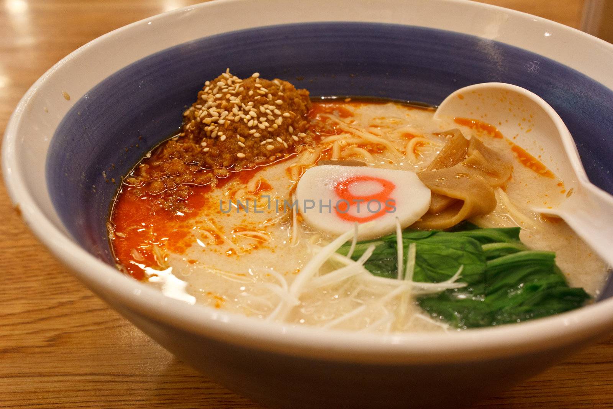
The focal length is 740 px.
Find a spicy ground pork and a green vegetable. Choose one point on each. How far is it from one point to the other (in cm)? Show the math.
Spicy ground pork: at (228, 134), depth ≈ 28.9 cm
Green vegetable: at (484, 273), depth ≈ 22.3 cm
Gap in the image plane ≈ 9.7 cm
Depth gap = 28.9 − 22.3 = 6.6 cm
Distance = √(gap in the image plane² + depth gap²) = √(9.7² + 6.6²) = 11.7 cm
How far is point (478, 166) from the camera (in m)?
0.273
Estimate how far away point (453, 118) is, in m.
0.316
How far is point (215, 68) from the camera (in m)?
0.305
